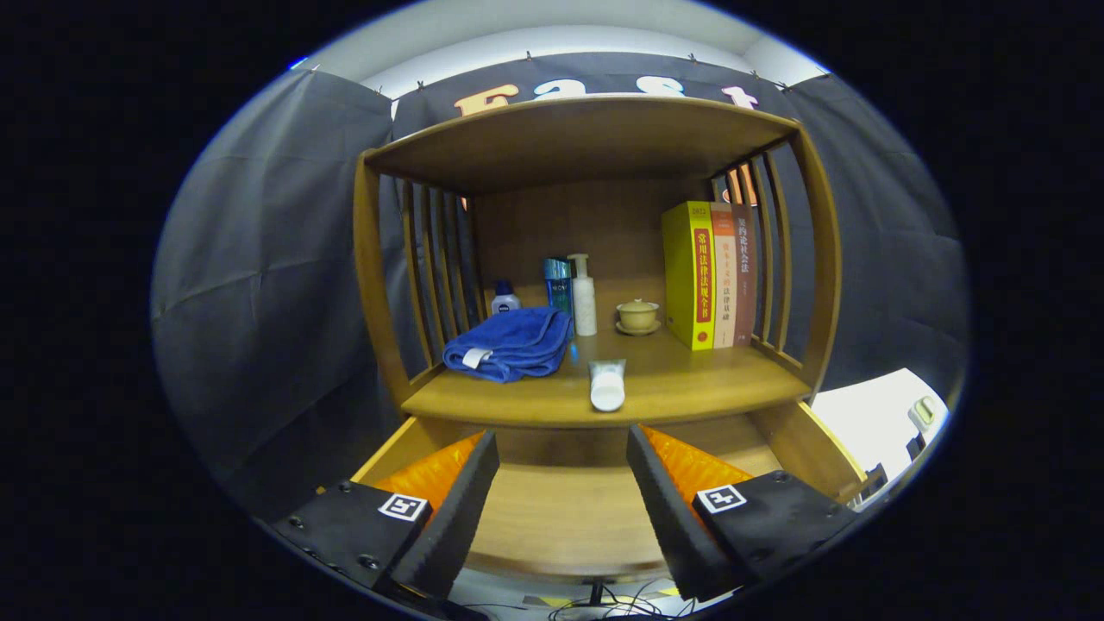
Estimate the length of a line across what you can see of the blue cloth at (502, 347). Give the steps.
Real size ≈ 19.4 cm
Edge pixels: (443, 358), (569, 335)
Size in pixels = √((569 - 443)² + (358 - 335)²) = 128 px
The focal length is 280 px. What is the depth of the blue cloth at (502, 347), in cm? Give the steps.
Distance from the camera = focal length × real size / size in pixels = 280 × 19.4 / 128 = 42.4 cm
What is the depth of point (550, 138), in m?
0.311
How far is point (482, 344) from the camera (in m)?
0.399
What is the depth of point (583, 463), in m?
0.348
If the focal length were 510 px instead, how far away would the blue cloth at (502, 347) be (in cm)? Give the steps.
Distance from the camera = focal length × real size / size in pixels = 510 × 19.4 / 128 = 77.3 cm
